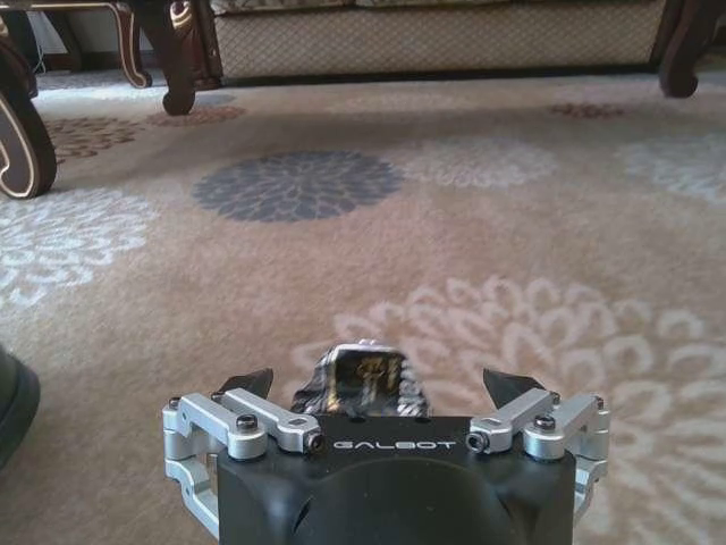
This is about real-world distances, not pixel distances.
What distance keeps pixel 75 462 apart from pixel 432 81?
5.683ft

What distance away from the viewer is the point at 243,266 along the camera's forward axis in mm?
540

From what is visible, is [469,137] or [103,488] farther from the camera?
[469,137]

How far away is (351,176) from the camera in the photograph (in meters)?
0.806

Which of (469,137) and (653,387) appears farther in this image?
(469,137)

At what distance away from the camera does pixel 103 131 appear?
1.202 m

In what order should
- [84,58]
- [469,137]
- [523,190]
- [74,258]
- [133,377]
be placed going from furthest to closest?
[84,58], [469,137], [523,190], [74,258], [133,377]

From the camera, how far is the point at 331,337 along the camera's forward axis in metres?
0.418

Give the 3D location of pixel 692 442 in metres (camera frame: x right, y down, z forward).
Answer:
(0.231, 0.115, 0.305)

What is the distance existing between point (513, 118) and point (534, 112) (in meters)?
0.089

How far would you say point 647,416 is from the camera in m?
0.325

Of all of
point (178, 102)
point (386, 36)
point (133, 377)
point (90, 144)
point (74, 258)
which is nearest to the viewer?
point (133, 377)

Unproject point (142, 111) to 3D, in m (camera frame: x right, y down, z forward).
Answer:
(-0.697, -0.529, 1.426)

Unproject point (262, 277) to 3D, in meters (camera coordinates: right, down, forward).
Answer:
(-0.111, 0.002, 0.516)

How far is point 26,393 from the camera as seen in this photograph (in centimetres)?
32.5

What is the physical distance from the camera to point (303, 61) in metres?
1.688

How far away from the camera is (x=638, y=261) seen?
1.682 feet

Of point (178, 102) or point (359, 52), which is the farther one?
point (359, 52)

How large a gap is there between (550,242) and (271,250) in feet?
1.163

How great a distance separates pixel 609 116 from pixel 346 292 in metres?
1.006

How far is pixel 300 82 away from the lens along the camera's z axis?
69.89 inches

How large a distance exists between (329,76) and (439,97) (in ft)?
1.732

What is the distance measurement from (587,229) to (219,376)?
1.617 feet
